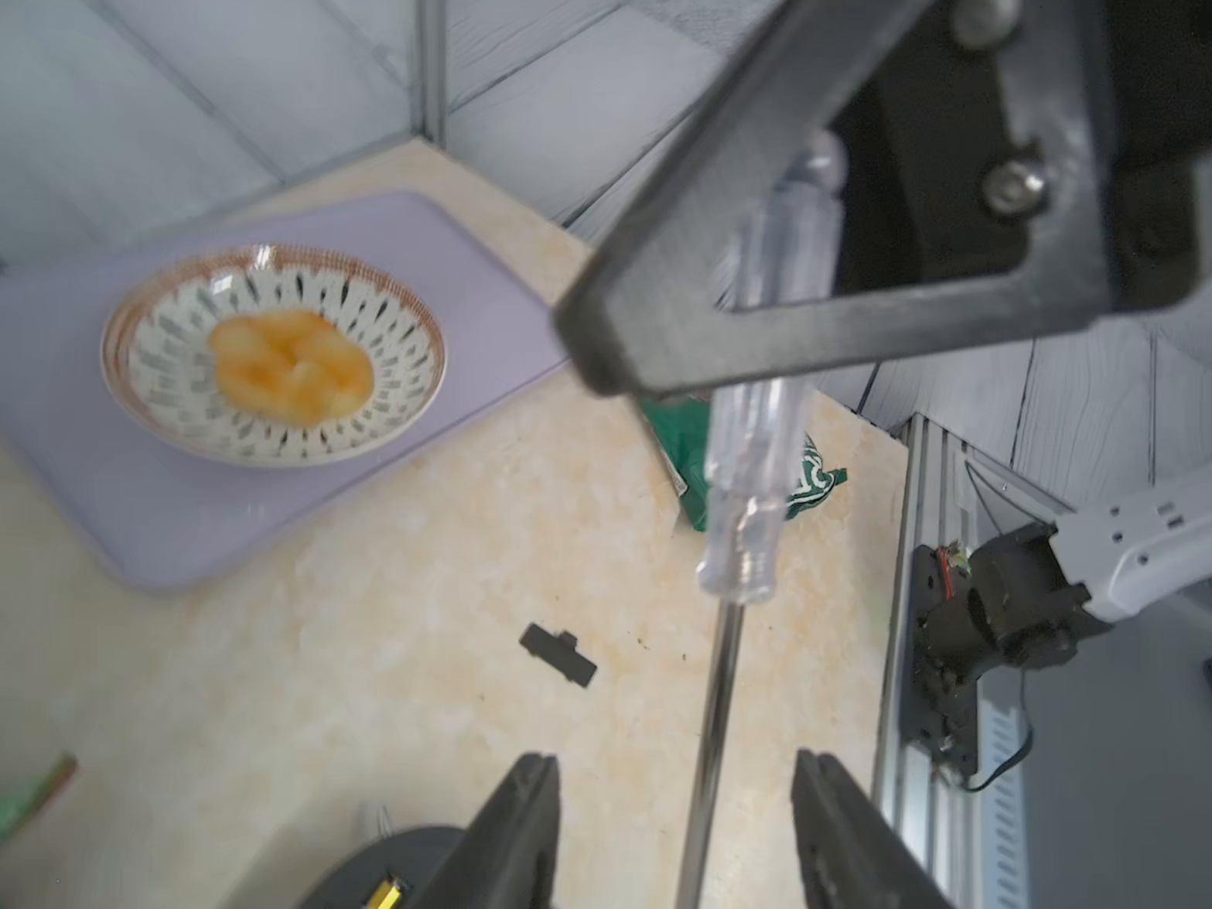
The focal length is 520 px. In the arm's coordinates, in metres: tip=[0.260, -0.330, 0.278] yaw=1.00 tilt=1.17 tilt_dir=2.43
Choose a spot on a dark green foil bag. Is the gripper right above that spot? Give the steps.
Dark green foil bag: pixel (816, 481)
Spot straight below the gripper: (506, 867)
Offset right in the image ~ 0.235 m
Offset up in the image ~ 0.284 m
Image right, in the arm's axes = (cos(yaw), sin(yaw)) = (cos(1.00), sin(1.00)) = (0.540, 0.841)
Image up, in the arm's axes = (-sin(yaw), cos(yaw)) = (-0.841, 0.540)
Move = offset right * image right + offset up * image up = 0.235 * (0.540, 0.841) + 0.284 * (-0.841, 0.540) = (-0.112, 0.351) m
New position = tip + move = (0.260, -0.330) + (-0.112, 0.351) = (0.148, 0.021) m
Length of the move = sqrt((-0.112)**2 + 0.351**2) = 0.368 m
Lined up (within 0.02 m)? 0.368 >= 0.02, so no
